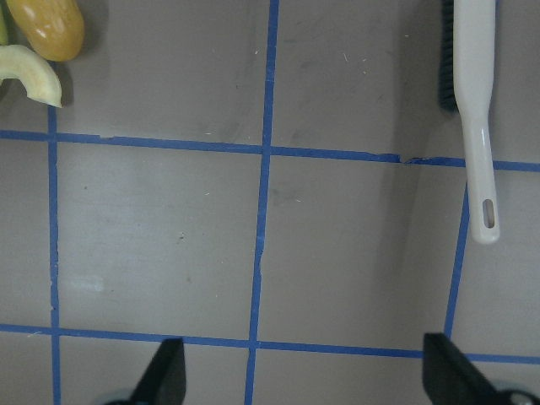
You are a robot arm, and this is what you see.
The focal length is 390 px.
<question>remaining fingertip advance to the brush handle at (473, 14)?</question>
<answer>23.8 cm</answer>
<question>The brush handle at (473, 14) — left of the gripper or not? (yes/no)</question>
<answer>No</answer>
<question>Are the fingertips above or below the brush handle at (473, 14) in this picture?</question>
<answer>Below</answer>
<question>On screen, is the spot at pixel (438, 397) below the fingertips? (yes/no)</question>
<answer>Yes</answer>
